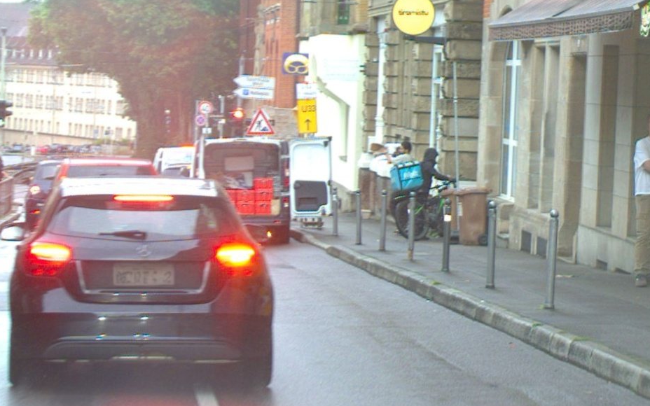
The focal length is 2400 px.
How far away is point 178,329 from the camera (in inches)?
599

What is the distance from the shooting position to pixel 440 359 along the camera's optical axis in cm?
1953

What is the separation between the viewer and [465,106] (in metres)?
43.5

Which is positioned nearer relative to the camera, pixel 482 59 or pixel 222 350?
pixel 222 350

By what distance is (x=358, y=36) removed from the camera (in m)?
62.5

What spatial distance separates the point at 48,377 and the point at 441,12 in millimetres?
29157

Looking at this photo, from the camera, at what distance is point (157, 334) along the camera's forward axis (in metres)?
15.1

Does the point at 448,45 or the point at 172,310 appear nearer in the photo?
the point at 172,310

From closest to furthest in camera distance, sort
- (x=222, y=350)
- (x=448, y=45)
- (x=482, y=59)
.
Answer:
(x=222, y=350) → (x=482, y=59) → (x=448, y=45)

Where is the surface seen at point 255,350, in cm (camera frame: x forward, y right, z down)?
(1520, -44, 92)

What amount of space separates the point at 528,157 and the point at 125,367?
2386cm

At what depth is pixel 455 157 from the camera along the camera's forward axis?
4535 cm

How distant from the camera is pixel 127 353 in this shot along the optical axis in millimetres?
15180

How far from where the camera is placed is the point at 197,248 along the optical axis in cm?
1523

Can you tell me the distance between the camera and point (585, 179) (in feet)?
107

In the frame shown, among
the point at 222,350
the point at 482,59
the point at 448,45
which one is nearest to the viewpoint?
the point at 222,350

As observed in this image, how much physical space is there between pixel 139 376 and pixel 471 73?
2850cm

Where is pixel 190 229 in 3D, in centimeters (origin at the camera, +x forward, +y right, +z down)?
(1525, -86, 17)

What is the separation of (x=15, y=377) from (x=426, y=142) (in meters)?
36.1

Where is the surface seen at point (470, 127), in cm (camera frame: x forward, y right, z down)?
(4348, 264, -137)

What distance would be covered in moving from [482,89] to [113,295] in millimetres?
28658

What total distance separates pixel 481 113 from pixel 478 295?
733 inches

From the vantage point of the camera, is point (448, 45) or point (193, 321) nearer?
point (193, 321)
